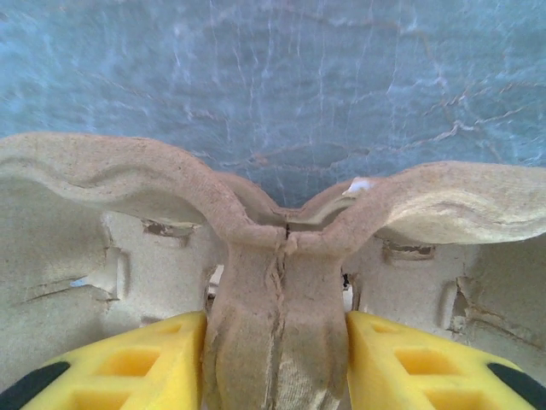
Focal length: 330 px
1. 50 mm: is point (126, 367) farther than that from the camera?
yes
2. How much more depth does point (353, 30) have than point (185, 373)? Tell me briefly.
Point (353, 30) is 139 mm farther back.
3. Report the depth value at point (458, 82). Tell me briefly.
I'd estimate 200 mm.
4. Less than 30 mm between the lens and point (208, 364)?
no
